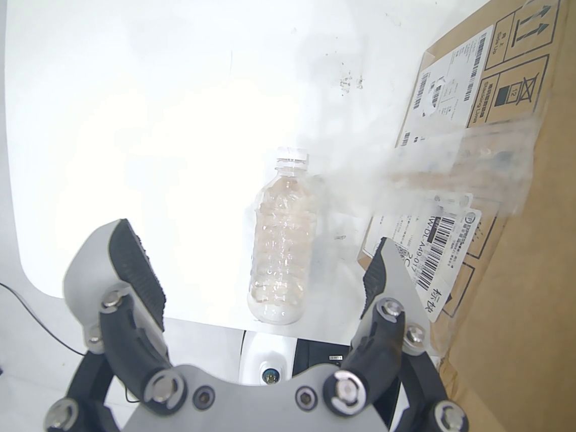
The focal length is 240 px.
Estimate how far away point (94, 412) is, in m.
0.07
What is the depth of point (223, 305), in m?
0.32
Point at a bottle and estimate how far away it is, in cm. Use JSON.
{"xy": [287, 213], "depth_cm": 22.3}
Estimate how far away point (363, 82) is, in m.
0.24
